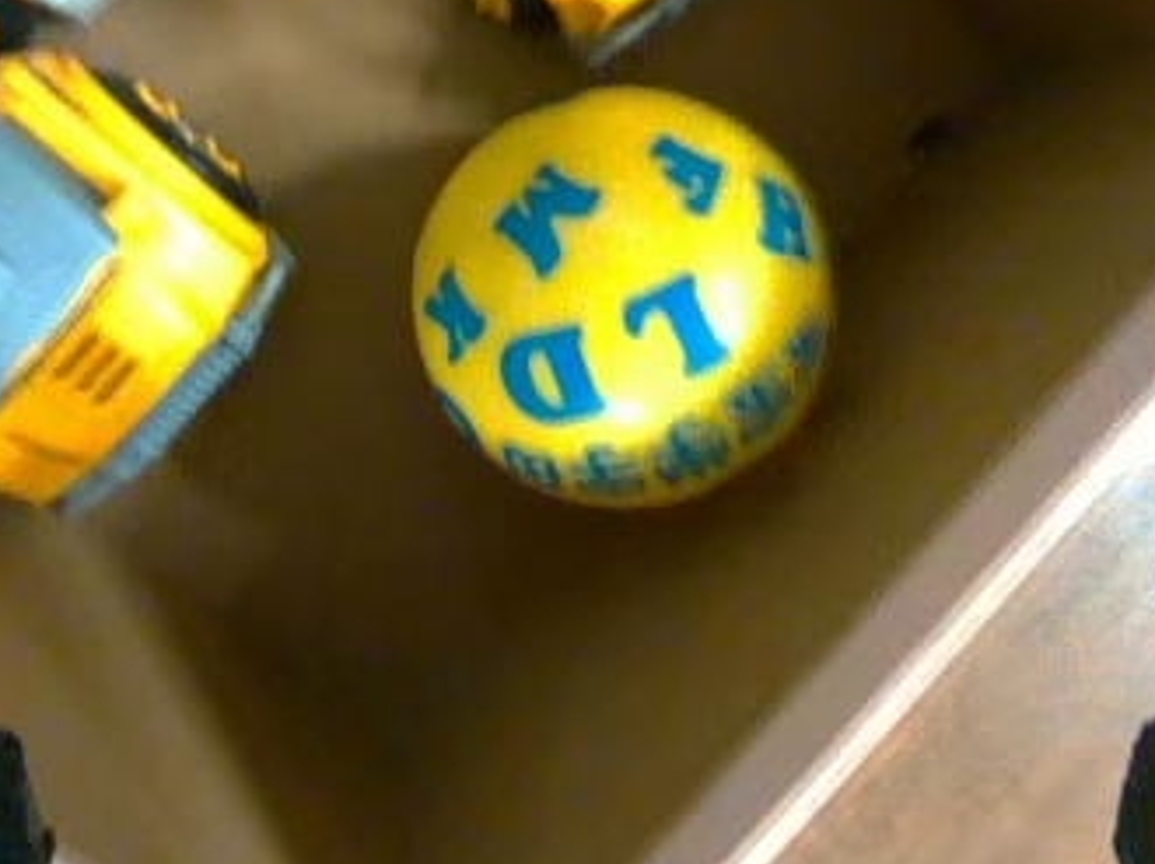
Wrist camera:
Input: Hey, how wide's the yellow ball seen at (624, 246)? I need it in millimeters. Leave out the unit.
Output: 62
